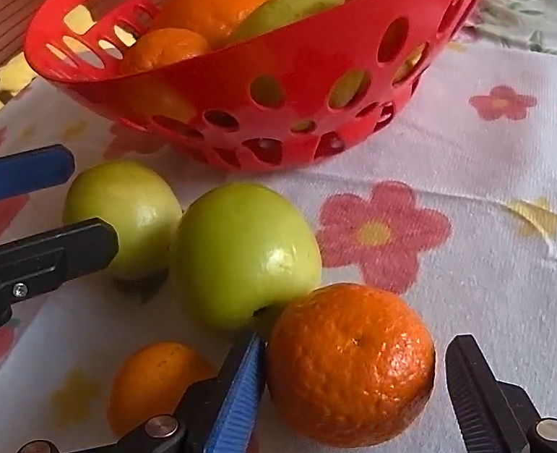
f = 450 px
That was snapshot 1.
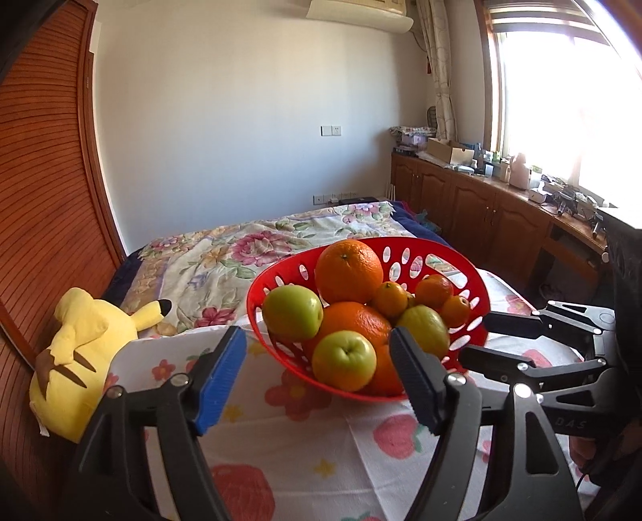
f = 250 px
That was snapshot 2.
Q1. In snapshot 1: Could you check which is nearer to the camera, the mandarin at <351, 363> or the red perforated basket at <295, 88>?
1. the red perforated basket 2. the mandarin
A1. 2. the mandarin

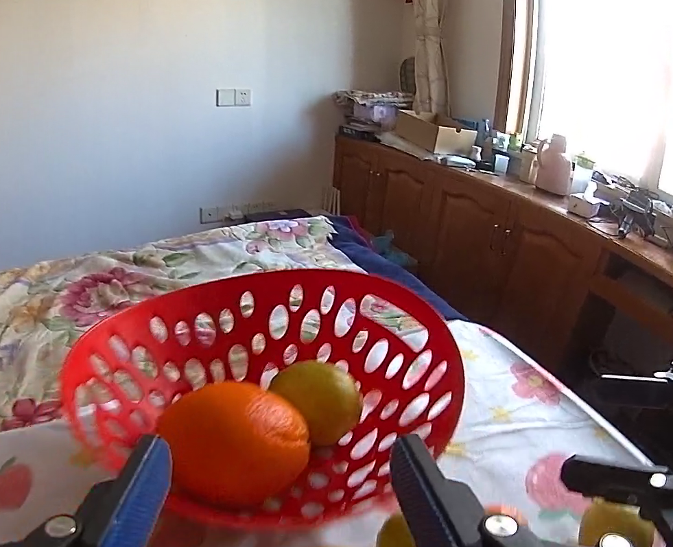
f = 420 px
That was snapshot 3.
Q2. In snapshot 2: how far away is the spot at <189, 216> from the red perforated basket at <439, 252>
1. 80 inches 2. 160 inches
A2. 1. 80 inches

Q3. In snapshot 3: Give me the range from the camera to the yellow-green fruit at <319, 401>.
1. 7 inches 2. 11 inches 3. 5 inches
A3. 2. 11 inches

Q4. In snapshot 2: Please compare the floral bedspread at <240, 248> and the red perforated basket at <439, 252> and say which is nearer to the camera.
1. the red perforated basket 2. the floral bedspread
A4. 1. the red perforated basket

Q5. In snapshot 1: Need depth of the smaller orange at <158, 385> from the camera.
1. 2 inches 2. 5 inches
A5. 2. 5 inches

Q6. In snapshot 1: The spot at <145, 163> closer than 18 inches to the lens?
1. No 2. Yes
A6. 2. Yes

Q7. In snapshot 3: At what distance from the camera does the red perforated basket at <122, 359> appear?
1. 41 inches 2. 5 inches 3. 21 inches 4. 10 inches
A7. 4. 10 inches

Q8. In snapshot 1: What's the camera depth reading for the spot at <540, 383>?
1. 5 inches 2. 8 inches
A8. 1. 5 inches

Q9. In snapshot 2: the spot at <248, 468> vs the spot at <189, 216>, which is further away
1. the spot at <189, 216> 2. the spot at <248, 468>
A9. 1. the spot at <189, 216>

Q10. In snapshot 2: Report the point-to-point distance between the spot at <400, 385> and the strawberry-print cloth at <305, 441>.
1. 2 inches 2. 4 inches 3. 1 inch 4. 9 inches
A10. 2. 4 inches

